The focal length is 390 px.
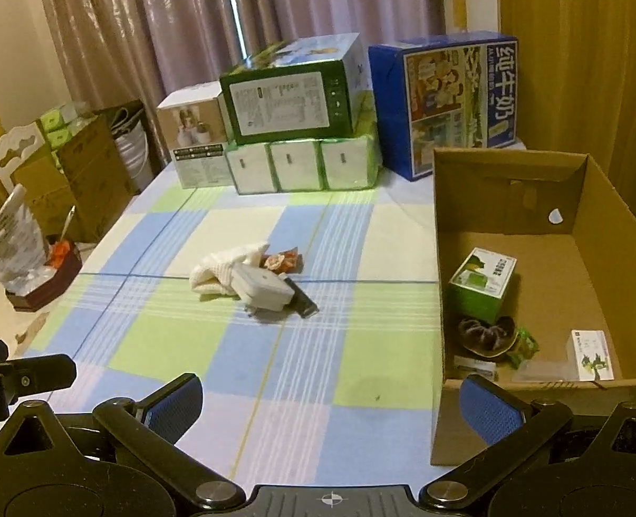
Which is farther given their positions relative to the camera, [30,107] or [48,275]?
[30,107]

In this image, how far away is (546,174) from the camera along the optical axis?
0.431 metres

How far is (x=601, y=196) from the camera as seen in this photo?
37.2cm

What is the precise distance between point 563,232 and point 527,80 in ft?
1.259

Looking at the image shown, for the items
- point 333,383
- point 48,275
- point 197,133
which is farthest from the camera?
point 48,275

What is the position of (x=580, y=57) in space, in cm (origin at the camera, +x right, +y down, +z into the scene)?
(53.0, -42.4, 60.0)

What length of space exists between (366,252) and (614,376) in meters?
0.347

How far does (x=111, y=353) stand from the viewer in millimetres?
456

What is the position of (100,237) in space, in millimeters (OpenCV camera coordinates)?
(-807, -87, 1312)

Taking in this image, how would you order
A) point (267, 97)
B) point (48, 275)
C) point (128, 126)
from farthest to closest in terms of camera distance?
1. point (128, 126)
2. point (48, 275)
3. point (267, 97)

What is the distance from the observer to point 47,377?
0.163 metres

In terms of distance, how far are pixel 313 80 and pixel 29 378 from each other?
53.0 centimetres

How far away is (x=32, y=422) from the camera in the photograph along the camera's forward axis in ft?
0.210

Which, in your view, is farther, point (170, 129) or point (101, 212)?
point (101, 212)

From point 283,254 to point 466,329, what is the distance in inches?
10.41

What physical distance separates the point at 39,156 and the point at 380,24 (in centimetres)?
137.4

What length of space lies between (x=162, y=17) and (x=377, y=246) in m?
1.531

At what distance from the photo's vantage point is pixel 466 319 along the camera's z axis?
37.5 centimetres

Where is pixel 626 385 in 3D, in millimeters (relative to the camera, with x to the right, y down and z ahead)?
(193, 77, 181)

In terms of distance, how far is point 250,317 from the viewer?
0.474 m

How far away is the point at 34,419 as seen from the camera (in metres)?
0.065

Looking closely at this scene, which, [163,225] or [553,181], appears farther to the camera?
[163,225]

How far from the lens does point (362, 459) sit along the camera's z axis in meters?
0.311
